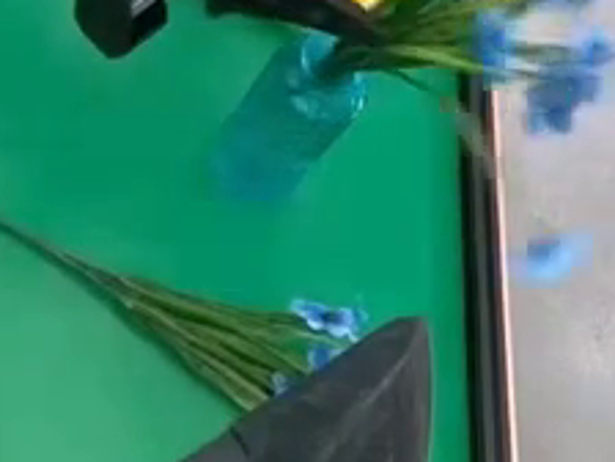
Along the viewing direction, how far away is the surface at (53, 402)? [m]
I'd estimate 0.497 m.
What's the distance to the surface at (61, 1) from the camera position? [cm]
I'd say 57.9 cm.
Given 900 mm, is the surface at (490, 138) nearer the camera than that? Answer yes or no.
yes
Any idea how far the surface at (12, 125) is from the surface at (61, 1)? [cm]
Just about 8.9 cm.
